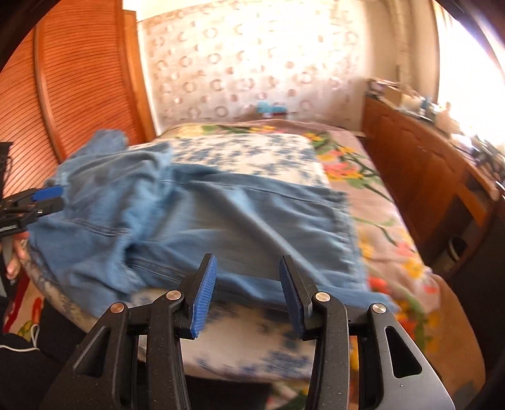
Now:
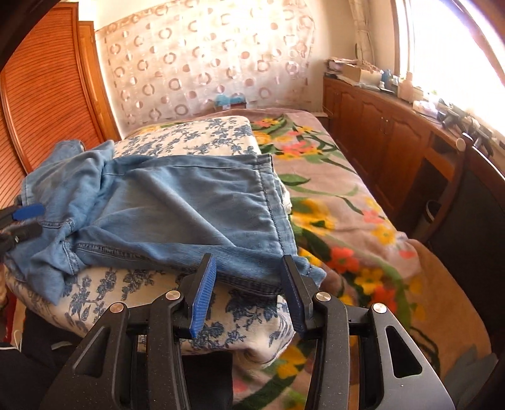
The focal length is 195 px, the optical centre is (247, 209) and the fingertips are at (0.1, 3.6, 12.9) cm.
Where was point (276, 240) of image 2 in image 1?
[355, 282]
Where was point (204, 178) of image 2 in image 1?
[285, 208]
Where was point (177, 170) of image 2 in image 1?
[253, 193]
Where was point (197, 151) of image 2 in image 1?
[266, 171]
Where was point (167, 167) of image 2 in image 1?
[241, 187]
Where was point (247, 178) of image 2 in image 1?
[327, 216]
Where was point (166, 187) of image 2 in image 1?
[245, 211]
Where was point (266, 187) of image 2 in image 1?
[344, 228]
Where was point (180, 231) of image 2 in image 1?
[267, 263]
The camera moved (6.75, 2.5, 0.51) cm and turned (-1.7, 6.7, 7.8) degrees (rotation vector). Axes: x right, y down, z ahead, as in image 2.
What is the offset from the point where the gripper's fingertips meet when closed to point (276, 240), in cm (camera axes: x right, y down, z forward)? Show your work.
In image 1: (355, 282)
Lens distortion: too large to triangulate
Depth by eye ≈ 15.8 cm
Right of the camera = (x - centre x) × depth / focal length = (276 - 247) × 15.8 / 195 = 2.3 cm
Down from the camera = (y - centre y) × depth / focal length = (240 - 209) × 15.8 / 195 = 2.5 cm
From the fingertips = (right, down, depth) - fingertips = (2.3, 2.5, 15.8) - (0.1, 3.6, 12.9) = (2.2, -1.1, 2.9) cm
Is that point where the fingertips would close? no
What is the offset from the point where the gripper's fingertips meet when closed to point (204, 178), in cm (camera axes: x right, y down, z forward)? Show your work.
In image 1: (285, 208)
Lens distortion: small
Without the rotation = (285, 208) rotated by (1.7, -6.7, -7.8) degrees = (261, 199)
Shift in x = 261 - 204 = 57 px
Pixels from centre = 261 - 247 = 14 px
Depth = (focal length × move right - pixels from centre × move ahead) / shift = (195 × 6.75 - 14 × 0.51) / 57 = (1316.25 - 7.14) / 57 = 1309.11 / 57 = 23.0 cm
Right of the camera ≈ -5.2 cm
Down from the camera ≈ -3.8 cm
From the fingertips = (right, down, depth) - fingertips = (-5.2, -3.8, 23.0) - (0.1, 3.6, 12.9) = (-5.3, -7.4, 10.1) cm
Is that point where the fingertips would close? no
